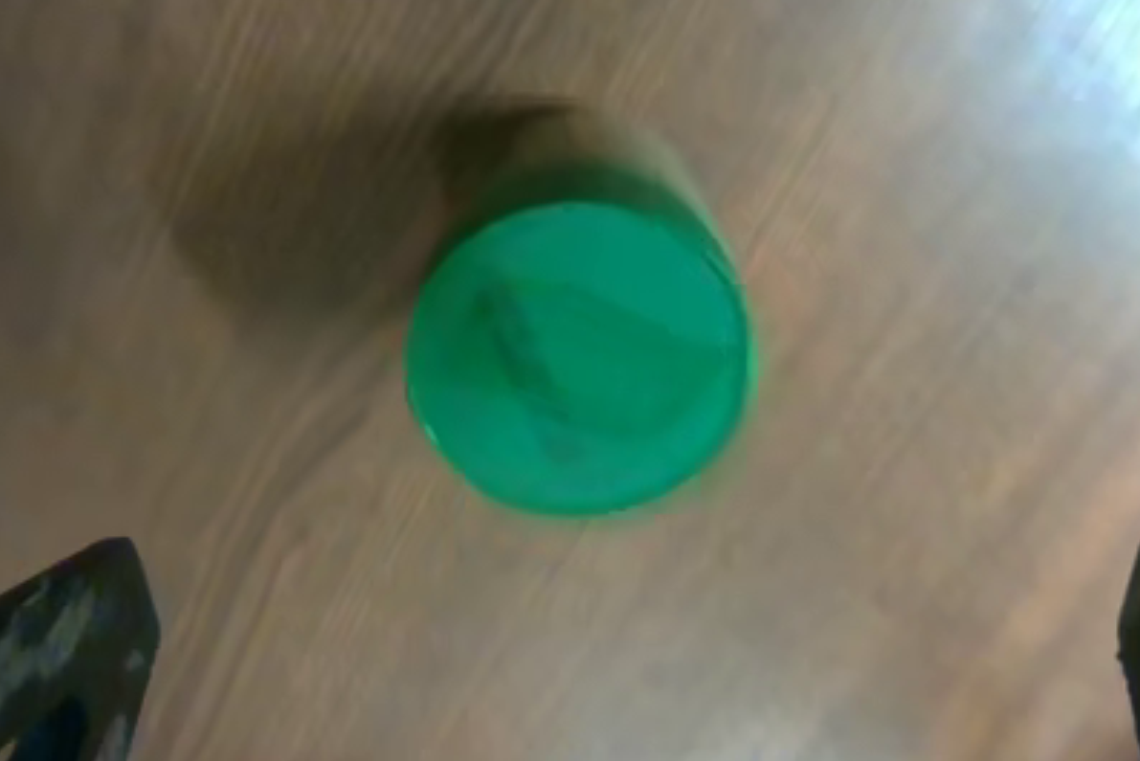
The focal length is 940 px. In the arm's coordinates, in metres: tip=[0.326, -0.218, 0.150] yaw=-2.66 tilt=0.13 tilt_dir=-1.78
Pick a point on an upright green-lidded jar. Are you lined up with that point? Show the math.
Upright green-lidded jar: pixel (575, 363)
Spot straight below the gripper: (610, 302)
Gap right in the image ≈ -0.006 m
Gap up in the image ≈ -0.012 m
Image right, in the arm's axes = (cos(yaw), sin(yaw)) = (cos(-2.66), sin(-2.66)) = (-0.886, -0.463)
Image up, in the arm's axes = (-sin(yaw), cos(yaw)) = (0.463, -0.886)
Move = gap right × image right + gap up × image up = -0.006 × (-0.886, -0.463) + (-0.012) × (0.463, -0.886) = (0.000, 0.013) m
New position = tip + move = (0.326, -0.218) + (0.000, 0.013) = (0.326, -0.205) m
Length of the move = √(0.000² + 0.013²) = 0.013 m
Lined up (within 0.02 m)? 0.013 < 0.02, so yes
